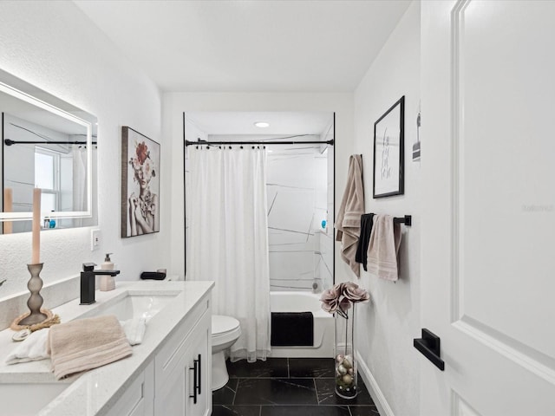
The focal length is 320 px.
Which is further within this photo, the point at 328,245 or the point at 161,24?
the point at 328,245

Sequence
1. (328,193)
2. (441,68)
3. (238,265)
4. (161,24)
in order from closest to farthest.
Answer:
(441,68), (161,24), (238,265), (328,193)

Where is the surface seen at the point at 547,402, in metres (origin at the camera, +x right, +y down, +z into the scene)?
(0.43, 0.31, 0.52)

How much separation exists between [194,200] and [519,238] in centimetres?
252

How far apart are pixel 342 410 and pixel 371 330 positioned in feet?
1.79

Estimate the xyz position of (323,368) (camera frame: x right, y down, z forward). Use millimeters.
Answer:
(371, 1310, 2641)

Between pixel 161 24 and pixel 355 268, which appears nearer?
pixel 161 24

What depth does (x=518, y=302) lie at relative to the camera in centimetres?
58

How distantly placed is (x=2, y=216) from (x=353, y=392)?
2247mm

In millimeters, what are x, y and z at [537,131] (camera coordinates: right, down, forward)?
(435, -128, 543)

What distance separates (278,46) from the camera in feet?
6.68

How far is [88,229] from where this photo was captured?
174cm

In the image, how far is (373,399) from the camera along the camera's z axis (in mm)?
2211

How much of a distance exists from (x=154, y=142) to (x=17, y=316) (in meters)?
1.67

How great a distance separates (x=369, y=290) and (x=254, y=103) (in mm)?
1823

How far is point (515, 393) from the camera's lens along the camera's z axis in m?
0.58

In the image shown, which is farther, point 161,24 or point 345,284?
point 345,284

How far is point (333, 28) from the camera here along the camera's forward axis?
1.83 metres

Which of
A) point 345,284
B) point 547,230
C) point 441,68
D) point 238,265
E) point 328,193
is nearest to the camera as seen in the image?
point 547,230

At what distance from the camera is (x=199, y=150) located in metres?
2.85

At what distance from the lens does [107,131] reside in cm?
192

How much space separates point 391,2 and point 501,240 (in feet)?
4.83

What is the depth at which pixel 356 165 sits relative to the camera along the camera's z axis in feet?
8.45
